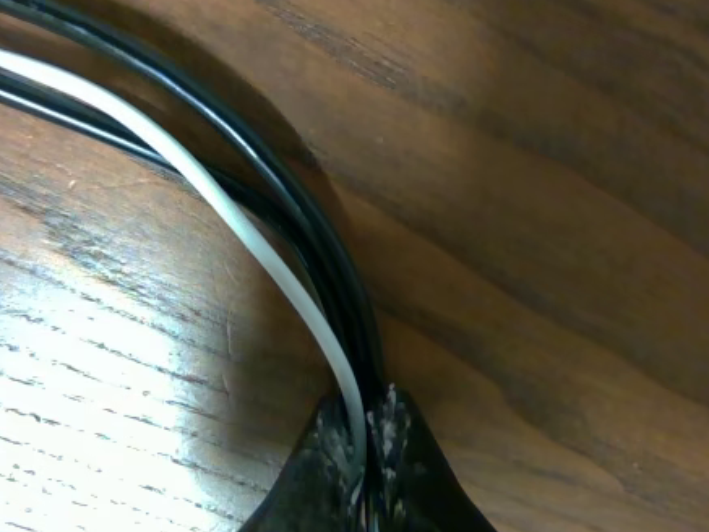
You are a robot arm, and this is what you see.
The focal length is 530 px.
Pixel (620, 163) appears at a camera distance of 9.4 centimetres.
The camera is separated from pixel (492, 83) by 9.0 centimetres.
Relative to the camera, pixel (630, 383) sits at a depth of 10.2 centimetres.
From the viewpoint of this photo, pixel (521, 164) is 9.3 centimetres away.
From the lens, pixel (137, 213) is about 8.9 centimetres away.
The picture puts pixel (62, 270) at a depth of 8.9 centimetres.
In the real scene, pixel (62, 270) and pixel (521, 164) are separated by 8.2 centimetres, point to point.
